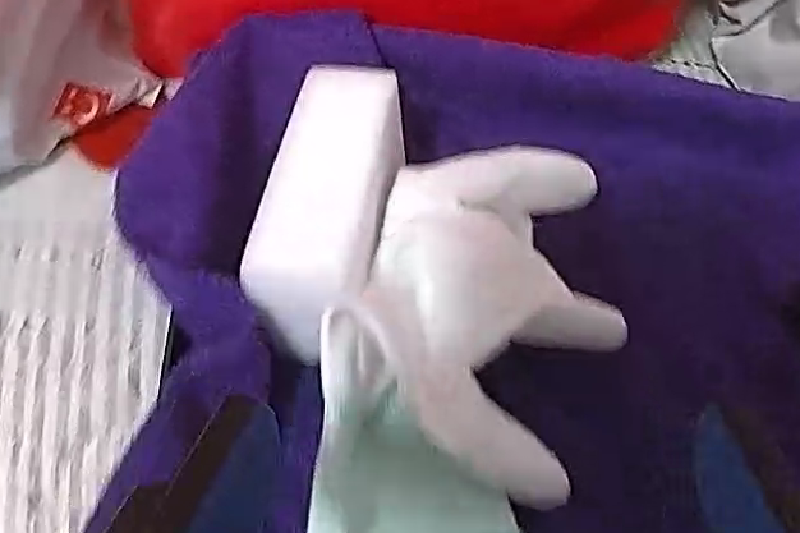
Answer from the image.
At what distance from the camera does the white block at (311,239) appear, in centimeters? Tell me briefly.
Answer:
The white block at (311,239) appears at a camera distance of 20.9 centimeters.
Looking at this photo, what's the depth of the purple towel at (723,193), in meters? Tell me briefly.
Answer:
The purple towel at (723,193) is at a depth of 0.325 meters.
